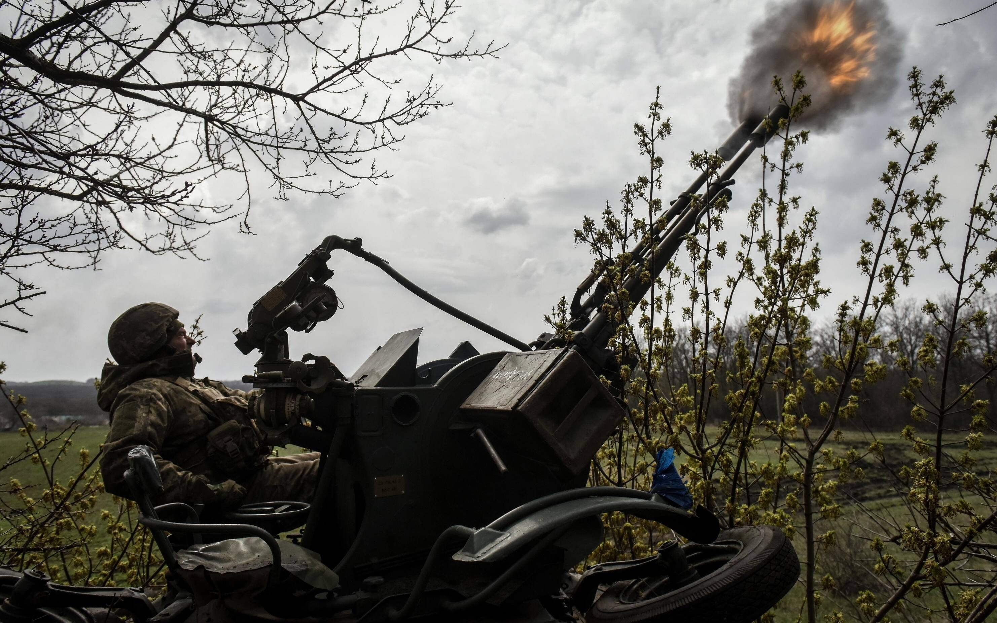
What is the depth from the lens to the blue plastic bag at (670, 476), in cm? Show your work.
Edges: (663, 449), (687, 509)
True size across the view: about 31.6 cm
Size in pixels = sqrt((687 - 663)^2 + (509 - 449)^2) = 65 px
Focal length: about 710 px
Depth = focal length * true size / size in pixels = 710 * 31.6 / 65 = 345.2 cm
